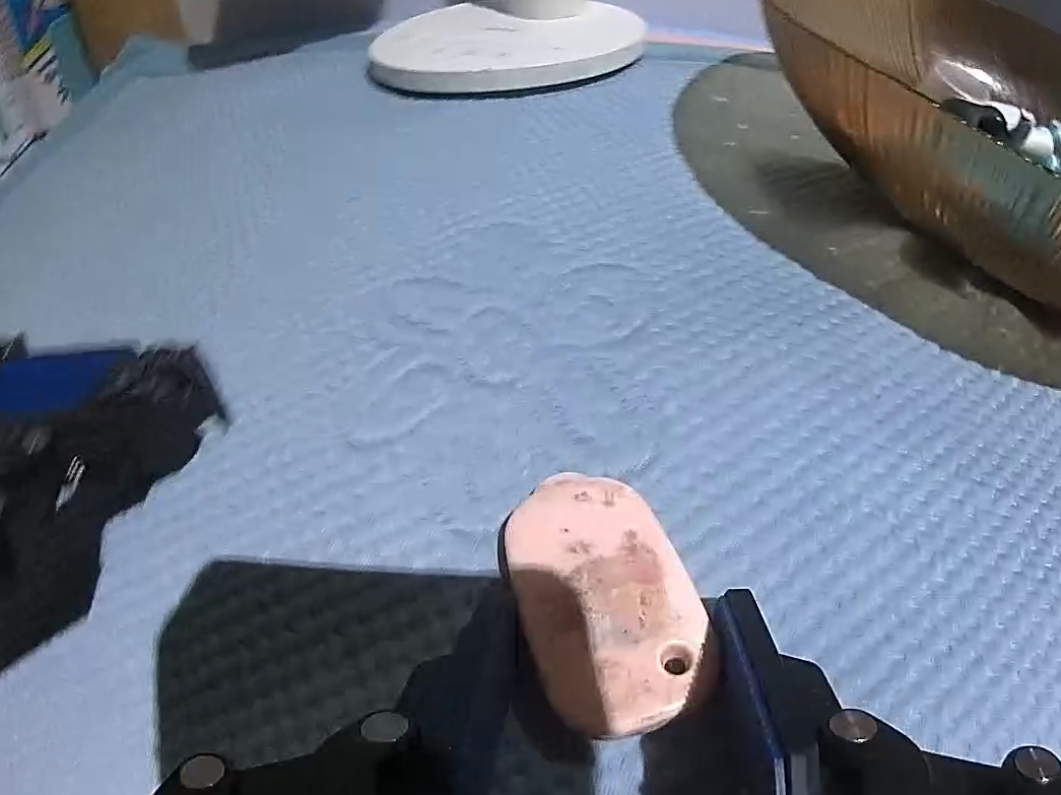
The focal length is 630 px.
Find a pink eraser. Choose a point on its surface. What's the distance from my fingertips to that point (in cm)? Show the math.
Where the fingertips would meet: at (614, 612), depth ≈ 12.9 cm
Pink eraser: at (610, 609), depth ≈ 11.4 cm
Ahead = object depth − fingertip depth = 11.4 − 12.9 = -1.5 cm
Right of the fingertips ≈ -0.1 cm
Down from the fingertips ≈ -0.5 cm
Straight-line distance = √(ahead² + right² + down²) = √((-1.5)² + (-0.1)² + (-0.5)²) = 1.6 cm
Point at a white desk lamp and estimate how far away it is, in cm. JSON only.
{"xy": [537, 37], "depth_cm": 28.3}
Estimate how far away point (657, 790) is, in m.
0.108
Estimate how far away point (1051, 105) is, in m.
0.270
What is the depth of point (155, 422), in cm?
12.8
